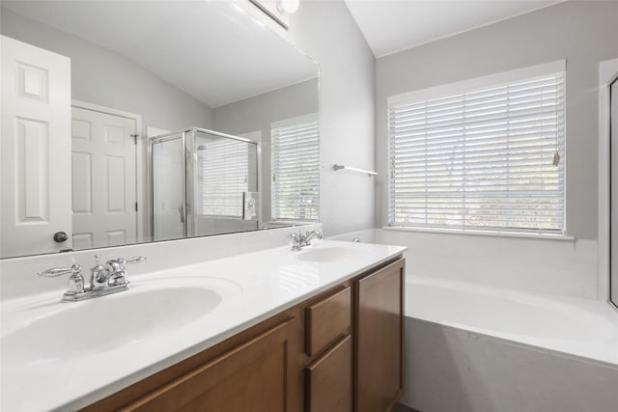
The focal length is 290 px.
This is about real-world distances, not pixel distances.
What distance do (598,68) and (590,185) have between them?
2.52 feet

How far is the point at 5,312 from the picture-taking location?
0.66 metres

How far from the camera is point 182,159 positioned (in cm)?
115

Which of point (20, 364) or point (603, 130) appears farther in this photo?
point (603, 130)

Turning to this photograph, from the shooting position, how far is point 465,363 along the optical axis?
1512mm

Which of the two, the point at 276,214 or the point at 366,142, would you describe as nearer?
the point at 276,214

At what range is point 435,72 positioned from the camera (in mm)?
2496

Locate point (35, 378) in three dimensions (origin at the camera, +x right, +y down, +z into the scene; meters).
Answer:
(-0.39, 0.24, 0.41)

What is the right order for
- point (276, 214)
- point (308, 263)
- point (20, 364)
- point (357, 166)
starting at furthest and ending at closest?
point (357, 166)
point (276, 214)
point (308, 263)
point (20, 364)

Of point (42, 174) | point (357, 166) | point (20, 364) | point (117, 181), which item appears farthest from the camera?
point (357, 166)

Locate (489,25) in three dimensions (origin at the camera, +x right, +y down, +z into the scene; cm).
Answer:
(140, -140, 227)

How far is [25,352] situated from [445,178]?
8.51ft

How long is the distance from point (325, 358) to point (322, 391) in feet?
0.31

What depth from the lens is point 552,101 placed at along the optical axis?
6.79ft

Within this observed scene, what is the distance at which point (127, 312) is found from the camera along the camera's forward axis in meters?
0.78

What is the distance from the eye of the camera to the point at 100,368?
1.45 ft

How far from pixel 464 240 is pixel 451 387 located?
1.17 metres

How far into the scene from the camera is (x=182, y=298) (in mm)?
862

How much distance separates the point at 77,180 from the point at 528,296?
2588 mm

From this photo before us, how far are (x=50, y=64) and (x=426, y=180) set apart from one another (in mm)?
2472

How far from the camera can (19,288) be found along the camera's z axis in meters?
0.74

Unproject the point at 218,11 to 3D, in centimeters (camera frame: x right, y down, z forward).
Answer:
(-40, -87, 130)
